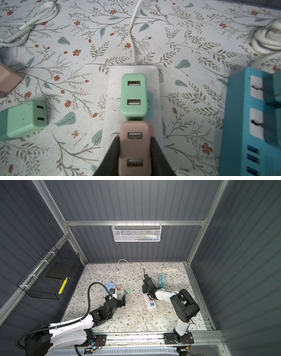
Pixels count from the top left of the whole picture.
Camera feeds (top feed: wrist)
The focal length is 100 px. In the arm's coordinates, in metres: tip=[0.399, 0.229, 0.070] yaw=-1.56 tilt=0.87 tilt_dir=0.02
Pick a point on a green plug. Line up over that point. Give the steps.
Green plug: at (133, 94)
Spot straight below the gripper: (134, 142)
Offset right in the picture ≈ 0.000 m
Offset up in the picture ≈ 0.039 m
Picture right, in the arm's axes = (cos(yaw), sin(yaw)) = (cos(-1.56), sin(-1.56)) = (0.011, -1.000)
Picture up, in the arm's axes = (-sin(yaw), cos(yaw)) = (1.000, 0.011)
Move = offset right · picture right + offset up · picture up = 0.000 · (0.011, -1.000) + 0.039 · (1.000, 0.011) = (0.039, 0.000) m
New position = tip + move = (0.399, 0.229) + (0.039, 0.000) = (0.438, 0.229) m
Distance to move = √(0.039² + 0.000²) = 0.039 m
Lined up before moving (within 0.02 m)? 0.039 ≥ 0.02, so no
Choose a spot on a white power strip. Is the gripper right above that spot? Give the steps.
White power strip: at (112, 91)
Spot straight below the gripper: (134, 142)
Offset right in the picture ≈ -0.032 m
Offset up in the picture ≈ 0.059 m
Picture right, in the arm's axes = (cos(yaw), sin(yaw)) = (cos(-1.56), sin(-1.56)) = (0.011, -1.000)
Picture up, in the arm's axes = (-sin(yaw), cos(yaw)) = (1.000, 0.011)
Move = offset right · picture right + offset up · picture up = -0.032 · (0.011, -1.000) + 0.059 · (1.000, 0.011) = (0.059, 0.033) m
New position = tip + move = (0.399, 0.229) + (0.059, 0.033) = (0.458, 0.262) m
Distance to move = √(0.059² + 0.033²) = 0.068 m
Lined up (within 0.02 m)? 0.068 ≥ 0.02, so no
